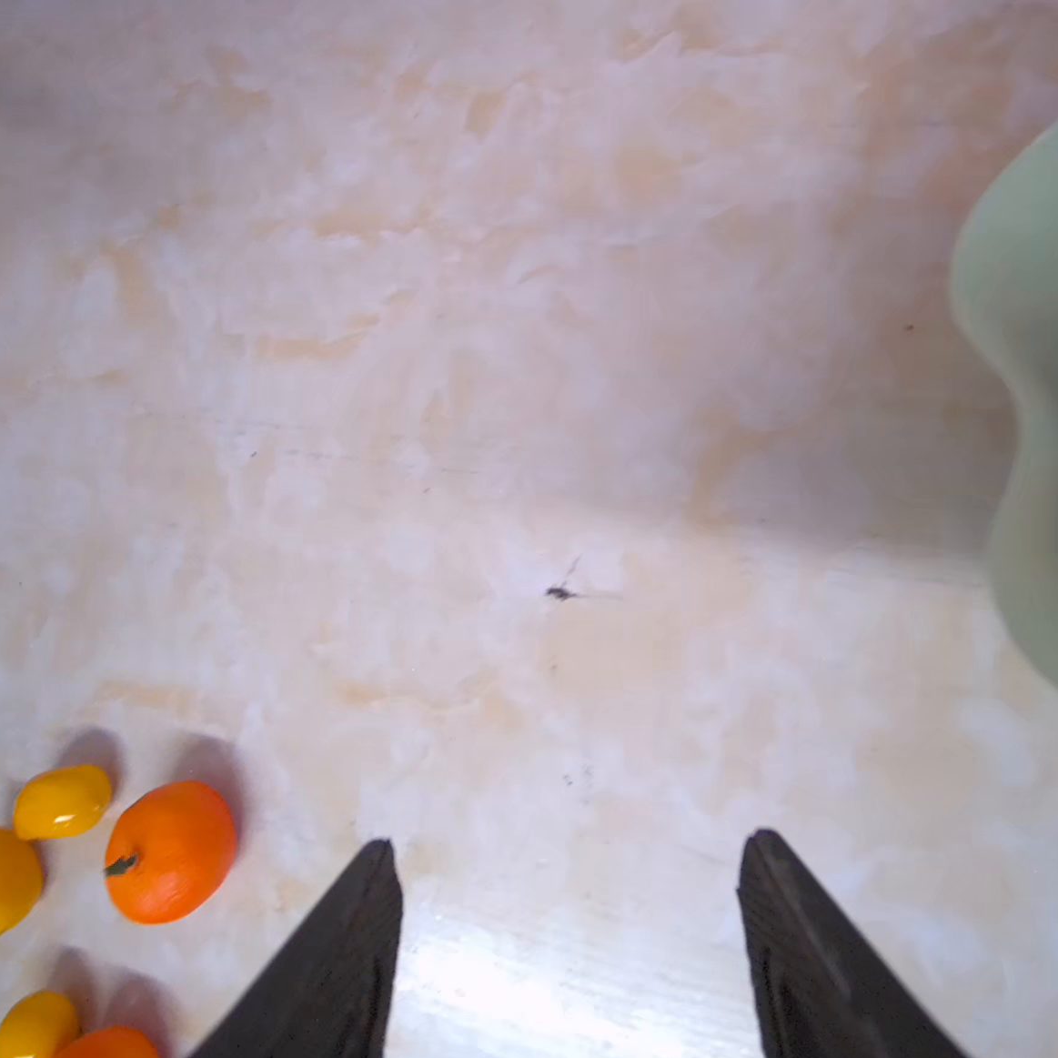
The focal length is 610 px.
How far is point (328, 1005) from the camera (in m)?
0.069
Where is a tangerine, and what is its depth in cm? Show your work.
Location: (172, 839)
Edges: (126, 809), (211, 894)
Span in pixels = sqrt((211 - 126)**2 + (894 - 809)**2) = 120 px
Real span ~ 4.1 cm
Distance from the camera = focal length * real span / span in pixels = 610 * 4.1 / 120 = 20.8 cm
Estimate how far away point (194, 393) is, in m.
0.265
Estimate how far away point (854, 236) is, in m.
0.207
